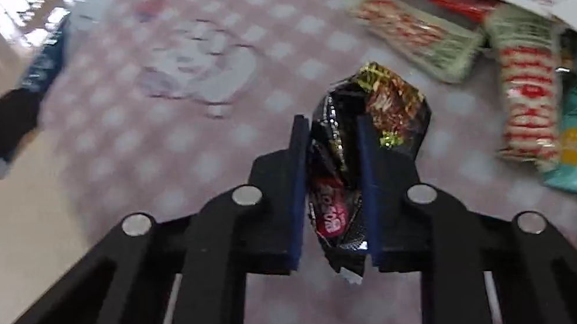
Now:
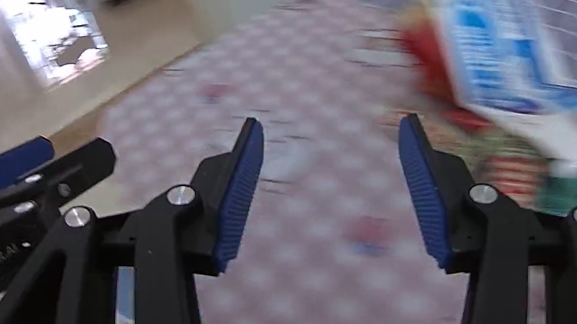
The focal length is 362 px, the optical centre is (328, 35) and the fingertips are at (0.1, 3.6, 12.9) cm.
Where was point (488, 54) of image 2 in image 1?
out of view
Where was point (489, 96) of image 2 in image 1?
out of view
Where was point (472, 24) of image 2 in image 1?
out of view
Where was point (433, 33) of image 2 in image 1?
out of view
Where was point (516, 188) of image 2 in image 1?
[533, 88]
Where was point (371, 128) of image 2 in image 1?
[337, 26]
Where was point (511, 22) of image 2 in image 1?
out of view
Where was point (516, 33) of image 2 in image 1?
out of view
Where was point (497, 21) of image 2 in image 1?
out of view
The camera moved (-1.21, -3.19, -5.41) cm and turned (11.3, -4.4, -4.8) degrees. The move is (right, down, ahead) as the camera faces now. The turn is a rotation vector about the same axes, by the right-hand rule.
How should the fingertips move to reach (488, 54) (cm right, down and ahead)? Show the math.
Same point in image 1: out of view, so can't triangulate
Depth by eye: about 24.6 cm
Right of the camera: about 11.7 cm
Down from the camera: about 1.3 cm
From the fingertips = (right, down, depth) - fingertips = (11.7, 1.3, 24.6) - (0.1, 3.6, 12.9) = (11.6, -2.3, 11.7) cm
Between the fingers? no
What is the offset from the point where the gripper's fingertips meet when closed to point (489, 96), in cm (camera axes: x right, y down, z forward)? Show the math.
Same point in image 1: out of view, so can't triangulate
Depth by eye: about 22.9 cm
Right of the camera: about 11.1 cm
Down from the camera: about 4.2 cm
From the fingertips = (right, down, depth) - fingertips = (11.1, 4.2, 22.9) - (0.1, 3.6, 12.9) = (11.0, 0.6, 10.0) cm
Between the fingers? no
